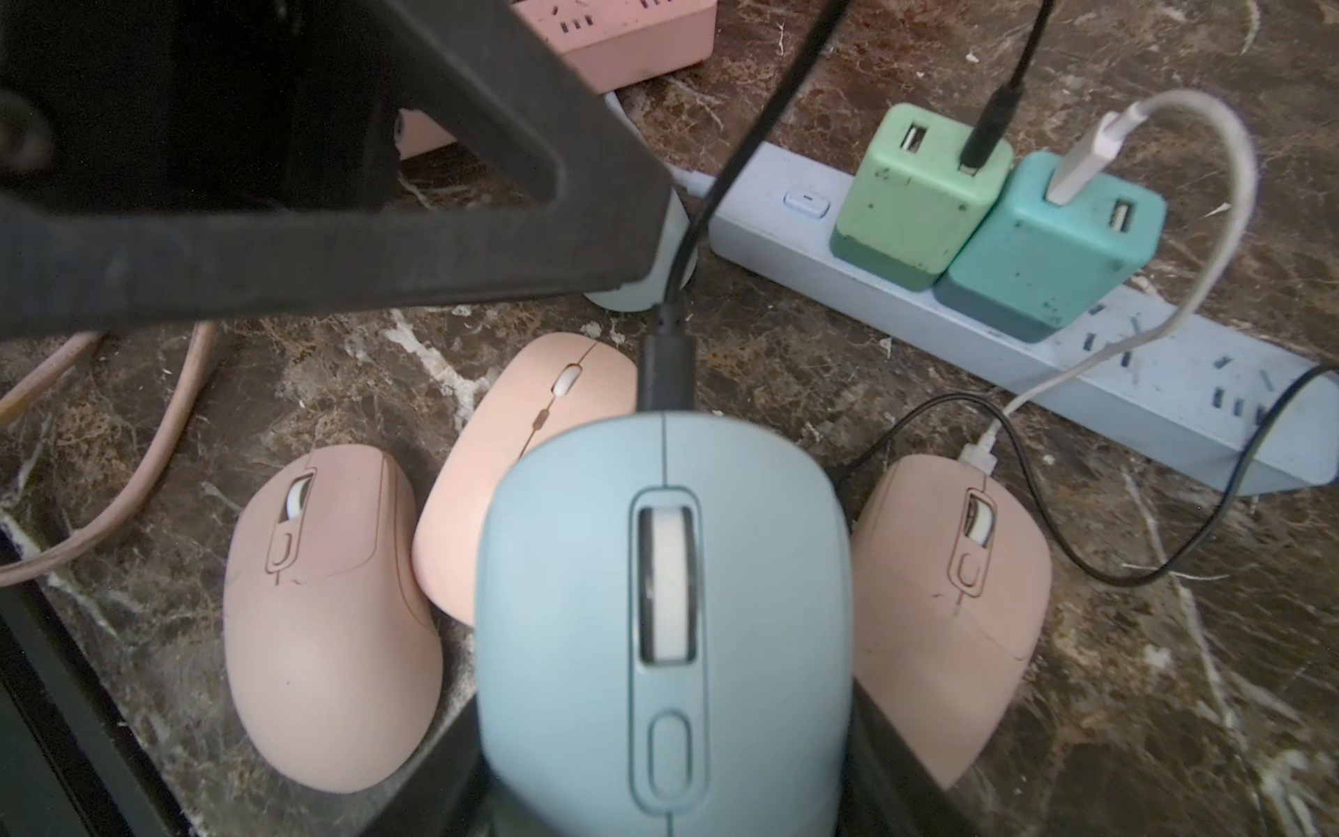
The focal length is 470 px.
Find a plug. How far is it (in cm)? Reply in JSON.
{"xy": [918, 201], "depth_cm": 14.8}
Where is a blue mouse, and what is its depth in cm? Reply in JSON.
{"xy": [662, 629], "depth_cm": 6.0}
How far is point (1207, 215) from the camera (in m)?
0.217
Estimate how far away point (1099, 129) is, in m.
0.119
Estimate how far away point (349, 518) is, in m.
0.161
